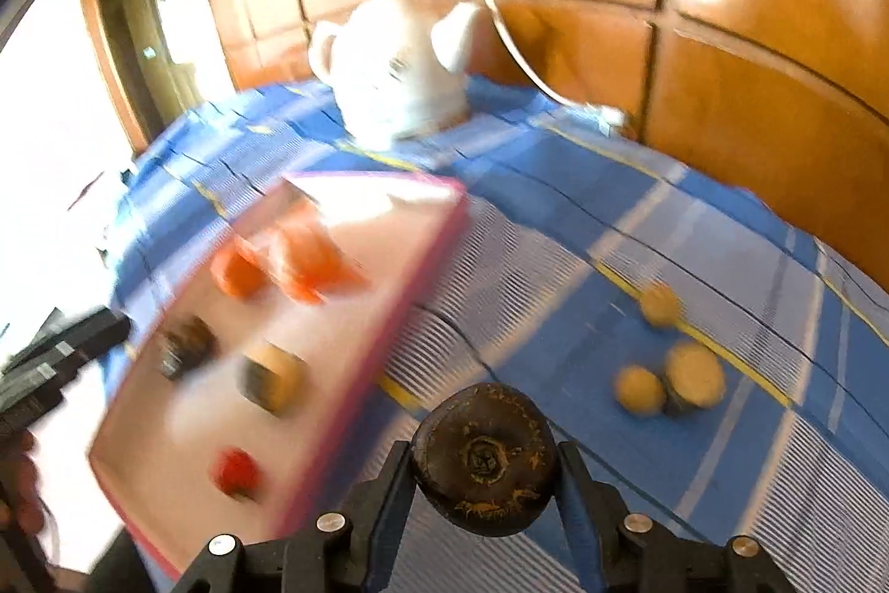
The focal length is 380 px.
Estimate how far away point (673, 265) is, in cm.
24.4
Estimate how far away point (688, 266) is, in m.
0.244
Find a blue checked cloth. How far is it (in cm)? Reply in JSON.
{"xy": [792, 318], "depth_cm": 21.4}
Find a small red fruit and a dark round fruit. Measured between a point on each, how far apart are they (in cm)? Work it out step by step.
Small red fruit: pixel (237, 476), depth ~ 14.9 cm
Dark round fruit: pixel (485, 459), depth ~ 10.3 cm
Gap across the image ~ 12.6 cm
Depth gap = 14.9 - 10.3 = 4.6 cm
Distance = sqrt(gap across the image**2 + depth gap**2) = sqrt(12.6**2 + 4.6**2) = 13.4 cm
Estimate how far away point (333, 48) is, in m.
0.338
